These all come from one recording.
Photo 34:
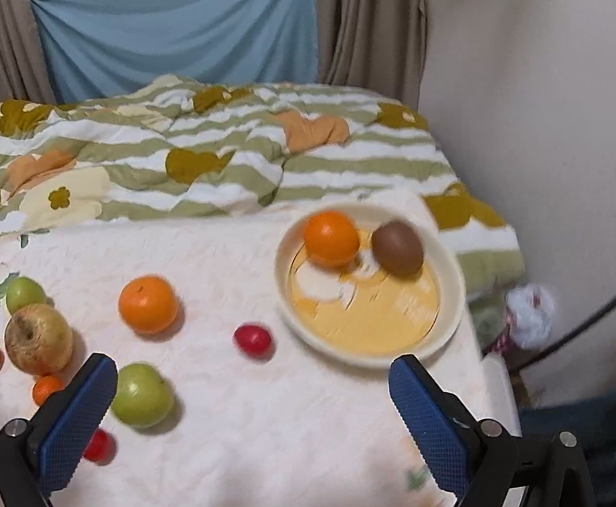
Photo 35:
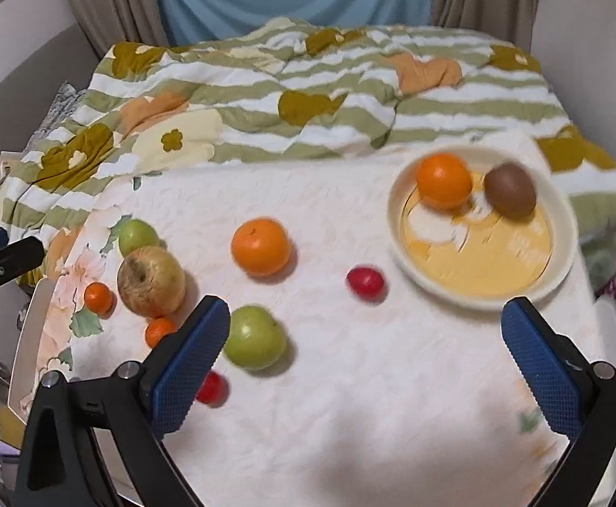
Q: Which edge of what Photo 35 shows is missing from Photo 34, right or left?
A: Left
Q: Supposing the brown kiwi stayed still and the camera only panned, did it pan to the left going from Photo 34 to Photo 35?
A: Yes
